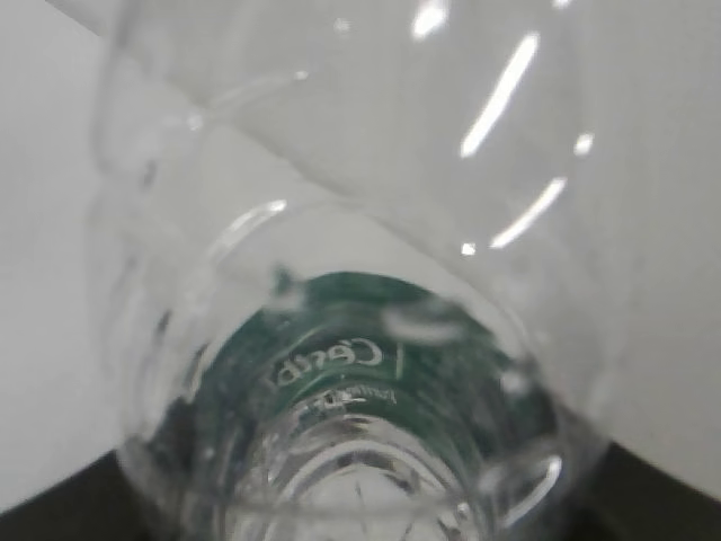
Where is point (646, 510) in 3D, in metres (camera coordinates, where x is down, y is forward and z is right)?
(0.030, 0.063, 0.032)

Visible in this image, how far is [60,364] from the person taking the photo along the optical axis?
0.310m

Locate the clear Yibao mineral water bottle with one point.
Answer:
(337, 338)

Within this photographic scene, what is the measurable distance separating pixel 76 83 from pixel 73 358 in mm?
261

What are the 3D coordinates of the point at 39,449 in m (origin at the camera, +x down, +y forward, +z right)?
(0.099, 0.278, -0.161)

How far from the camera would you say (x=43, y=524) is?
0.200 ft

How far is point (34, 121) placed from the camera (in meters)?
0.415

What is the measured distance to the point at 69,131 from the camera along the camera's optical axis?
0.427 m

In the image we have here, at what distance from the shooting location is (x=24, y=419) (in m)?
0.283

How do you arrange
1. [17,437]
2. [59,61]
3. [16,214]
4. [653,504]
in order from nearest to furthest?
[653,504] → [17,437] → [16,214] → [59,61]

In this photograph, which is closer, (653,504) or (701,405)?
(653,504)

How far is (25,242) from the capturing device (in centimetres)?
34.7

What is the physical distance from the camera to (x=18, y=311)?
1.038 feet

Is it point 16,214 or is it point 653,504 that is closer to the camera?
point 653,504

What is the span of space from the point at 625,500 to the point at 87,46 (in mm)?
564

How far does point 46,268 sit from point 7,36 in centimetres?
23.9

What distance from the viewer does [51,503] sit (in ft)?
0.217

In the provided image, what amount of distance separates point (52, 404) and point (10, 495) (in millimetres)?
49
